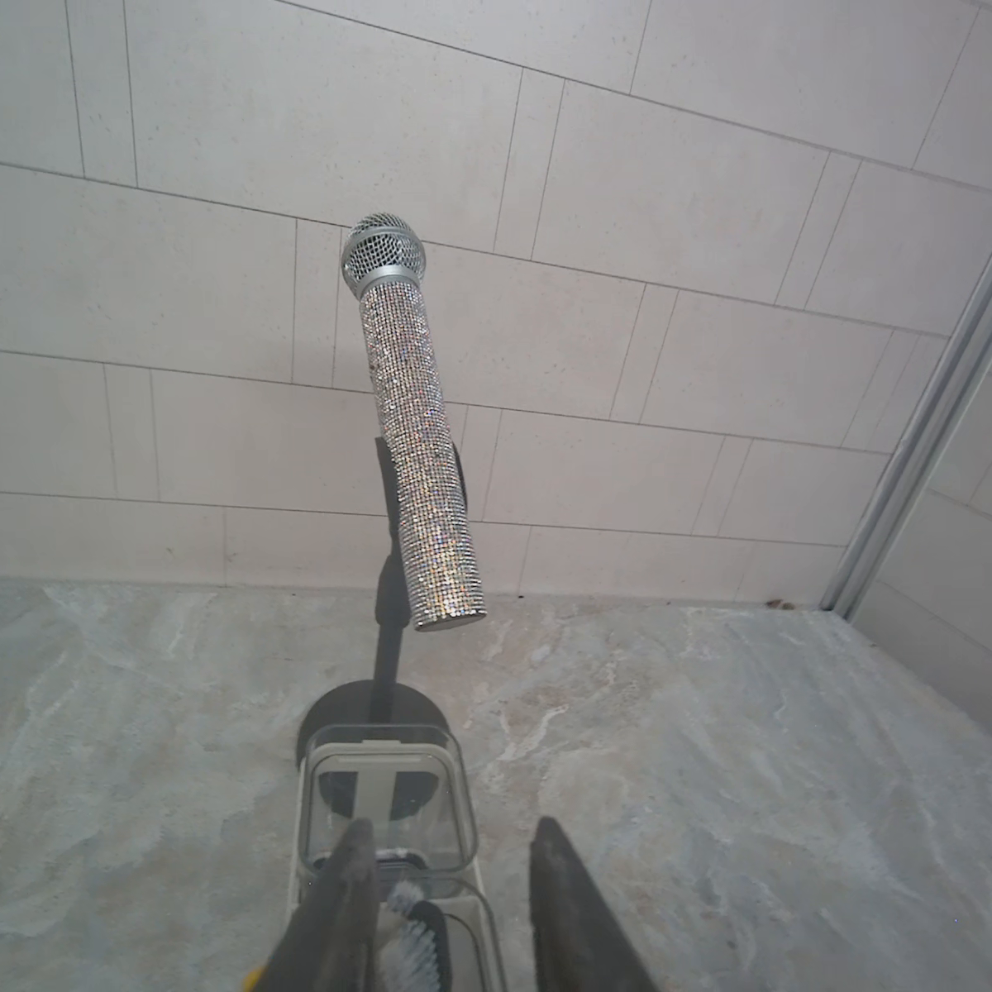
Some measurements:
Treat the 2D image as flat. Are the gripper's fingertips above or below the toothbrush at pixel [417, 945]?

In the 2D image, the gripper's fingertips are above the toothbrush at pixel [417, 945].

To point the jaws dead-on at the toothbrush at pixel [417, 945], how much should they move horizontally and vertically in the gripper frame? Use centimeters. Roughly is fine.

It's 1 cm left and 5 cm down in the gripper's frame.

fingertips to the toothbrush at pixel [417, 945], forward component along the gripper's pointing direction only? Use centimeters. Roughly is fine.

1 cm or so.

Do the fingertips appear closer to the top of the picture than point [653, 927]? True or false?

True.

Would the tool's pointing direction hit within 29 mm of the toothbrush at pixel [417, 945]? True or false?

False.

